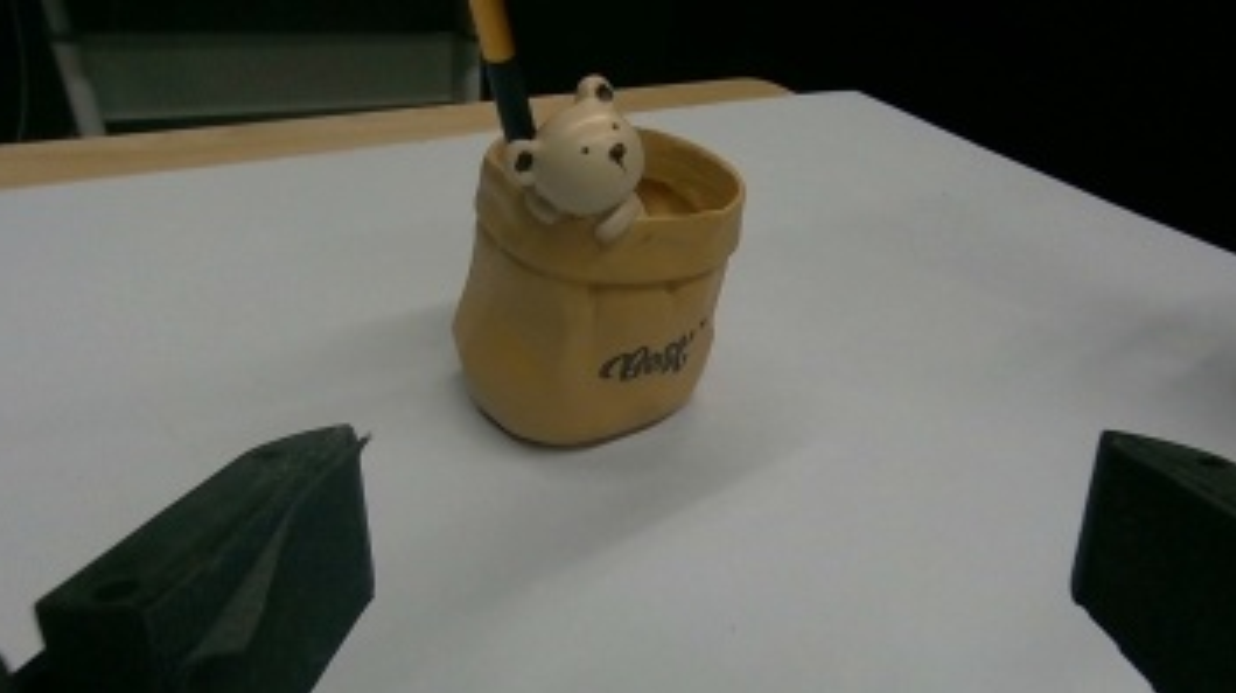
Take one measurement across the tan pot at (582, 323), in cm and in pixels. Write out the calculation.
Real size ≈ 7.1 cm
Edge pixels: (474, 265), (712, 307)
Size in pixels = √((712 − 474)² + (307 − 265)²) = 242 px
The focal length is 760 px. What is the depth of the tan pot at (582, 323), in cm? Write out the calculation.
Depth = focal length × real size ÷ size in pixels = 760 × 7.1 ÷ 242 = 22.3 cm
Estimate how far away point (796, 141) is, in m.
0.506
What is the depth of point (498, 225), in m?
0.204
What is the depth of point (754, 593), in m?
0.208
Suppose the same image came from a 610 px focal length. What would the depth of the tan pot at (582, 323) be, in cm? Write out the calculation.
Depth = focal length × real size ÷ size in pixels = 610 × 7.1 ÷ 242 = 17.9 cm
